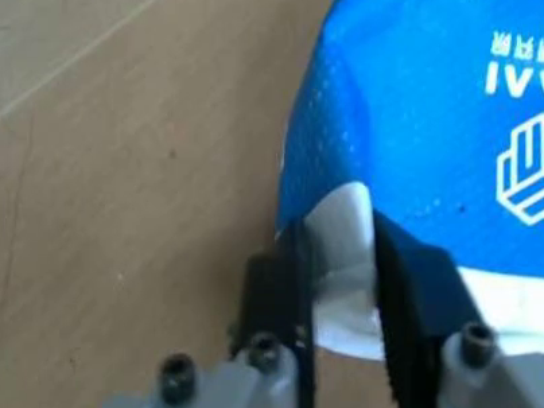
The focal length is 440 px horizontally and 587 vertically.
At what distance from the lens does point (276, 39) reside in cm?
19.1

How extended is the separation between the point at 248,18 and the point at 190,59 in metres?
0.029

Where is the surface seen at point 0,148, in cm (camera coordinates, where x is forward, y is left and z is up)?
(17.8, 10.7, 1.6)

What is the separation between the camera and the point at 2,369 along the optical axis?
0.148 metres

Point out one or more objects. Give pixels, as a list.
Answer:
- blue-and-white paper cup (445, 160)

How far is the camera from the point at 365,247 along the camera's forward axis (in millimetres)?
117

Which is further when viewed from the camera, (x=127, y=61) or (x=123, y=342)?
(x=127, y=61)

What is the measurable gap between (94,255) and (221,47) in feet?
0.269

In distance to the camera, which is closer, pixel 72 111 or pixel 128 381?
pixel 128 381

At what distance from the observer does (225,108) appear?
0.180 m

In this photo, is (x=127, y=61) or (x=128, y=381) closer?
(x=128, y=381)

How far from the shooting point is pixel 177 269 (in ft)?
0.517

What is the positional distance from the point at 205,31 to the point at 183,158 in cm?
4.7

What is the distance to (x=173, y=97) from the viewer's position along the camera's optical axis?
0.183m

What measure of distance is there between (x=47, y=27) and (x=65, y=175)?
0.192 feet

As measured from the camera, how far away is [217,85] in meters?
0.184

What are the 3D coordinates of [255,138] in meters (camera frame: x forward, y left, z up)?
(0.175, 0.007, 0.019)

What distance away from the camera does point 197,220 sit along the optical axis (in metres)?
0.164
